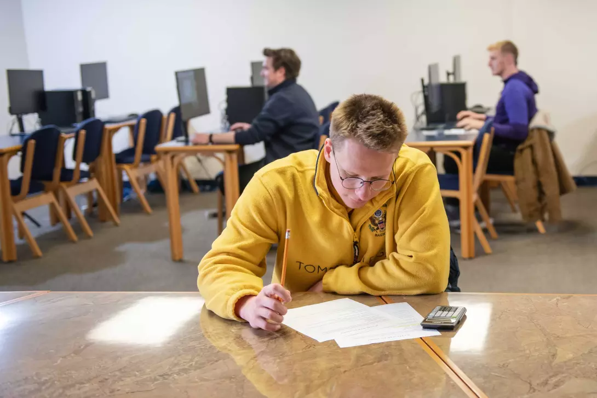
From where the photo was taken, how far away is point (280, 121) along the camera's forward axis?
4062 millimetres

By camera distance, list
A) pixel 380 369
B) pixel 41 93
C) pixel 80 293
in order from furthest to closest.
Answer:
pixel 41 93 → pixel 80 293 → pixel 380 369

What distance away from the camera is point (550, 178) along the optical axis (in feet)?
13.6

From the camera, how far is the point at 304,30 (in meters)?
6.31

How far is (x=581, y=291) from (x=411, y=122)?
3.34 metres

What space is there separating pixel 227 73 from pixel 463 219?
11.4 ft

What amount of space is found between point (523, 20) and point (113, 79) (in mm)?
4066

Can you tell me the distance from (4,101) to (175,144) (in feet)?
11.3

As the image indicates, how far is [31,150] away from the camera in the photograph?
414 cm

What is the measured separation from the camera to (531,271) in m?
3.59

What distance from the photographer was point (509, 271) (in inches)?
142

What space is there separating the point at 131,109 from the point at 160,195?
102cm

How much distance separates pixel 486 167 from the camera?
4344mm

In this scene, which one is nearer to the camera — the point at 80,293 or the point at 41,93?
the point at 80,293

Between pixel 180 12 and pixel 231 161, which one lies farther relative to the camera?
pixel 180 12

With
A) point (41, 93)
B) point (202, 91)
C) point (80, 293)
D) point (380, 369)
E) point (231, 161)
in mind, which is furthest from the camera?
point (41, 93)

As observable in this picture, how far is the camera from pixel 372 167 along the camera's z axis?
4.59 ft

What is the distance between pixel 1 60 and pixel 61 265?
3.45m

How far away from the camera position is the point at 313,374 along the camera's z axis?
1066 millimetres

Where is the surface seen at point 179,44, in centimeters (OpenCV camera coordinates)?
(-119, -155, 653)

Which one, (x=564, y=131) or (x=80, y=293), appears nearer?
(x=80, y=293)

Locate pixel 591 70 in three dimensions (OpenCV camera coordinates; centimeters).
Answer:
(265, -116, 587)

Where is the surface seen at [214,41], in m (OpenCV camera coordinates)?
(-0.84, -1.57, 6.48)
